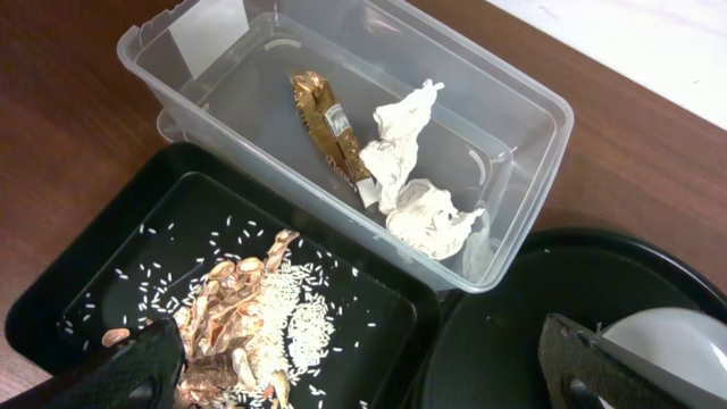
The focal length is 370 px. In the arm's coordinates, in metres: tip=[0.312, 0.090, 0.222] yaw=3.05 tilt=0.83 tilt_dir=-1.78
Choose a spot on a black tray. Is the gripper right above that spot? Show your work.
Black tray: pixel (592, 276)
Going straight down, the gripper lands at: (324, 343)
Error right in the picture ~ 0.261 m
Error up in the picture ~ 0.065 m
Picture right, in the arm's axes = (cos(yaw), sin(yaw)) = (cos(3.05), sin(3.05)) = (-0.996, 0.091)
Picture up, in the arm's axes = (-sin(yaw), cos(yaw)) = (-0.091, -0.996)
Move = error right * picture right + error up * picture up = 0.261 * (-0.996, 0.091) + 0.065 * (-0.091, -0.996) = (-0.266, -0.041) m
Goal = tip + move = (0.312, 0.090) + (-0.266, -0.041) = (0.046, 0.049) m
Distance to move = sqrt((-0.266)**2 + (-0.041)**2) = 0.269 m
Lined up (within 0.02 m)? 0.269 >= 0.02, so no
